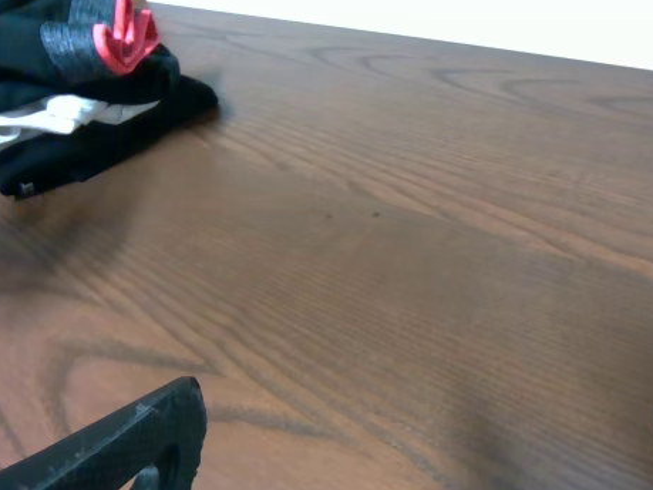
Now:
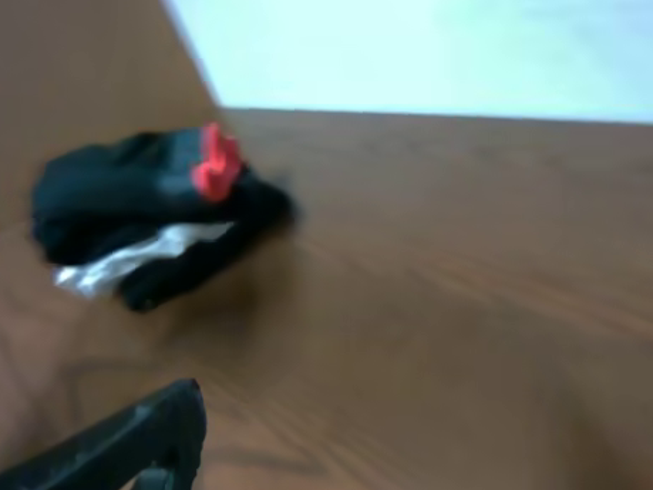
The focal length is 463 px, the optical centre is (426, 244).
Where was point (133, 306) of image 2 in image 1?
[4, 190]
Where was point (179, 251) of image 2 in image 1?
[70, 129]
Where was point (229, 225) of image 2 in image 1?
[136, 111]
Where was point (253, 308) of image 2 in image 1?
[157, 202]
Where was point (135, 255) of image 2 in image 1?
[11, 124]
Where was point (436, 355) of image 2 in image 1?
[360, 261]
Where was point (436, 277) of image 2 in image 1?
[370, 185]
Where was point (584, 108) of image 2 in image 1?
[545, 44]
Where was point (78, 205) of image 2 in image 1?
out of view
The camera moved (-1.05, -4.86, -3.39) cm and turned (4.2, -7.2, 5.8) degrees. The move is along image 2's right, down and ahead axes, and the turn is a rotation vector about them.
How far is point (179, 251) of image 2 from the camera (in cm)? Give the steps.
Same point in image 1: (70, 129)
Lens distortion: small
Without the rotation = (70, 129) rotated by (-4.2, 7.2, -5.8) degrees = (151, 202)
Parallax in y = 202 - 251 = -49 px
Pixels from centre = 202 - 244 = -42 px
Depth = (focal length · move down - pixels from centre · move ahead) / parallax = (463 · (-4.86) - (-42) · (-3.39)) / (-49) = (-2250.18 - 142.38) / (-49) = -2392.56 / (-49) = 48.8 cm
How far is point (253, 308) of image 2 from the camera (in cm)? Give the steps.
Same point in image 1: (157, 202)
Lens distortion: small
Without the rotation = (157, 202) rotated by (-4.2, 7.2, -5.8) degrees = (229, 260)
Parallax in y = 260 - 308 = -48 px
Pixels from centre = 260 - 244 = 16 px
Depth = (focal length · move down - pixels from centre · move ahead) / parallax = (463 · (-4.86) - 16 · (-3.39)) / (-48) = (-2250.18 - (-54.24)) / (-48) = -2195.94 / (-48) = 45.7 cm
